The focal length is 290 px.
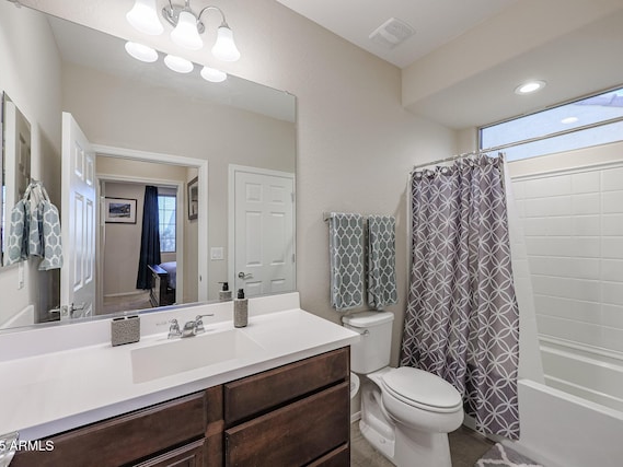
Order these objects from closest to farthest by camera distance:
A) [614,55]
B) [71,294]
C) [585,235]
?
[71,294] → [614,55] → [585,235]

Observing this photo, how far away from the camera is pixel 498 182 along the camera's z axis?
1707mm

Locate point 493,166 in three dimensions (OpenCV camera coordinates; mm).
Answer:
(1121, -410, 1734)

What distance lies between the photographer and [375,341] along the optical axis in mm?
1832

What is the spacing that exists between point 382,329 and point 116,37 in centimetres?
203

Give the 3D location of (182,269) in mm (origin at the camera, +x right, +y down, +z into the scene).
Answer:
(-606, 171, 1411)

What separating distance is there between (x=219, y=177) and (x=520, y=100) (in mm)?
2178

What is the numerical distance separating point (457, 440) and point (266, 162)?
2053 mm

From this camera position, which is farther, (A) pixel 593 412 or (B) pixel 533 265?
(B) pixel 533 265

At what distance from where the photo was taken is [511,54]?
5.23 feet

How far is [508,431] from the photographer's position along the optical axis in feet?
5.30

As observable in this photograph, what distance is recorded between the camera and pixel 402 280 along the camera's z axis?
223 cm

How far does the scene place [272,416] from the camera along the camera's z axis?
100 cm

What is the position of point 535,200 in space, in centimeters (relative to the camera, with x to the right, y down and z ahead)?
(177, -26, 220)

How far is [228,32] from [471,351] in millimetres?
2285

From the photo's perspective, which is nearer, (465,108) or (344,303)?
(344,303)

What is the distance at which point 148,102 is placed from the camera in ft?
4.38

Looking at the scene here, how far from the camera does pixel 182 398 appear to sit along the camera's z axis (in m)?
0.86

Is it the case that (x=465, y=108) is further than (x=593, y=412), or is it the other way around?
(x=465, y=108)

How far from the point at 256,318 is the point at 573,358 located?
2.21 meters

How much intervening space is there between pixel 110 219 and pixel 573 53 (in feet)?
8.15

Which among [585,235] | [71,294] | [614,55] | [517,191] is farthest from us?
[517,191]

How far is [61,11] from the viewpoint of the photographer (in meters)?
1.18
